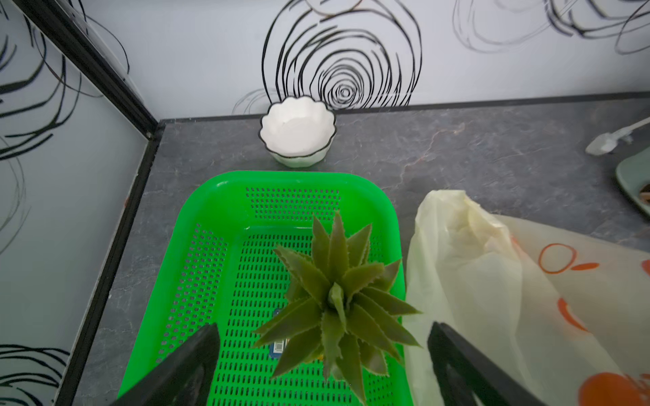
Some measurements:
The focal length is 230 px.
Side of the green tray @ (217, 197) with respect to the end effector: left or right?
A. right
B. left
B
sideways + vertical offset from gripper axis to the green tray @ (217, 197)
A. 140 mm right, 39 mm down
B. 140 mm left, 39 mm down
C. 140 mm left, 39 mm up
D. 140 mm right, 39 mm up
B
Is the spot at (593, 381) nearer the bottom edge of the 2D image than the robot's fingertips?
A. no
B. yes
B
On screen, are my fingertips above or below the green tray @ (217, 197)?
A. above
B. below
B
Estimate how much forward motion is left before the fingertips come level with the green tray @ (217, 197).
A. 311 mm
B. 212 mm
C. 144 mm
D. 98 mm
B
